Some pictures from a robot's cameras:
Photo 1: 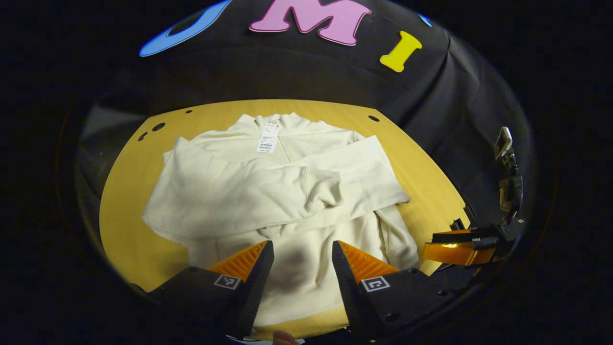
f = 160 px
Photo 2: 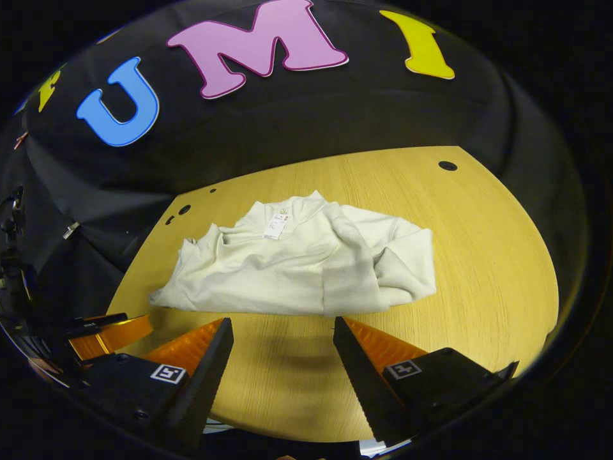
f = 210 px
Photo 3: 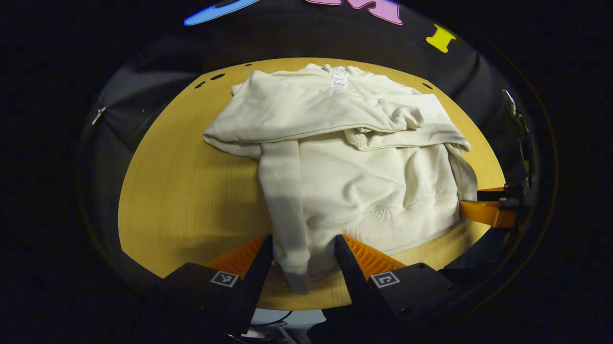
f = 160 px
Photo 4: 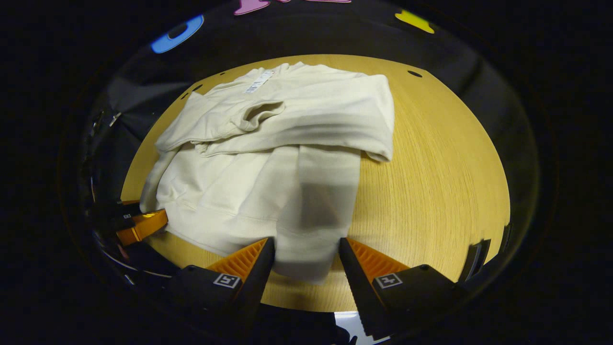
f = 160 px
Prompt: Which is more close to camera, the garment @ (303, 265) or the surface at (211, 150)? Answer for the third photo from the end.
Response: The nearer one is the garment @ (303, 265).

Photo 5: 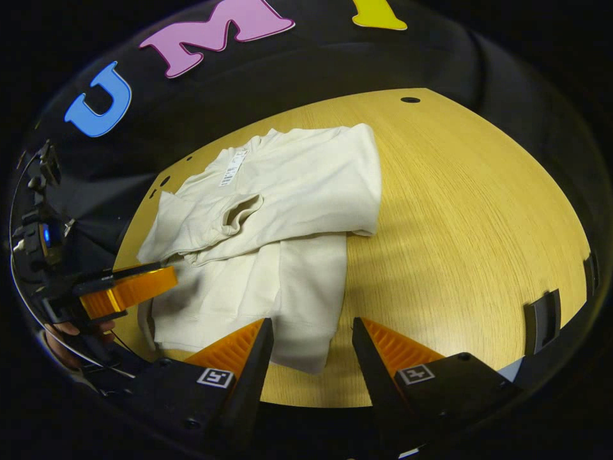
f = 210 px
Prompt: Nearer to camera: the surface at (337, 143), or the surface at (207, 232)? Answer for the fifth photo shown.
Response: The surface at (207, 232) is nearer.

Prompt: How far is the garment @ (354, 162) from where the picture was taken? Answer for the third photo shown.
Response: Around 18cm.

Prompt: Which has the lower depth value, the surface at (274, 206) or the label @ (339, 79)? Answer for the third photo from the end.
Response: That's the surface at (274, 206).

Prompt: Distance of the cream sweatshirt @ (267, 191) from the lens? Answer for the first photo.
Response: Roughly 20cm.

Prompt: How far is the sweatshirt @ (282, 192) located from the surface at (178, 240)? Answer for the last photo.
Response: approx 19cm

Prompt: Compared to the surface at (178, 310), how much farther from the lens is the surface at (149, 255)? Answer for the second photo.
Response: My estimate is 18cm.

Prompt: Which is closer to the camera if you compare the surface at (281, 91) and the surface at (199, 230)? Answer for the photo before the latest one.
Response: The surface at (199, 230), it seems.

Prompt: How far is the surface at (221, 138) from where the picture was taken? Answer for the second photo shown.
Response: Its depth is about 47cm.

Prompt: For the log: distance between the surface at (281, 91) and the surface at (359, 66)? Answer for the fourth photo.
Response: It's about 28cm.

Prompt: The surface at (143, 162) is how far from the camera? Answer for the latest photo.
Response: Approximately 57cm.

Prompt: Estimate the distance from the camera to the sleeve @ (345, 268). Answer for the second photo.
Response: 31cm or so.

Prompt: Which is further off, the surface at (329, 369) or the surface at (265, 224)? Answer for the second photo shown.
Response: The surface at (265, 224) is the more distant one.

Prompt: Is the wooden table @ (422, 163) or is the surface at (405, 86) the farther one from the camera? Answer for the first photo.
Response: I'd go with the surface at (405, 86).

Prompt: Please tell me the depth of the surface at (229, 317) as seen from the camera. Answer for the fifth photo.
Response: That's 21cm.

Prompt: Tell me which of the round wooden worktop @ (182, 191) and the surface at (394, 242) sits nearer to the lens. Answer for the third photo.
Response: That's the surface at (394, 242).

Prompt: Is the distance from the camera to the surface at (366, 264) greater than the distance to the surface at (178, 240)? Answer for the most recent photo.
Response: No.

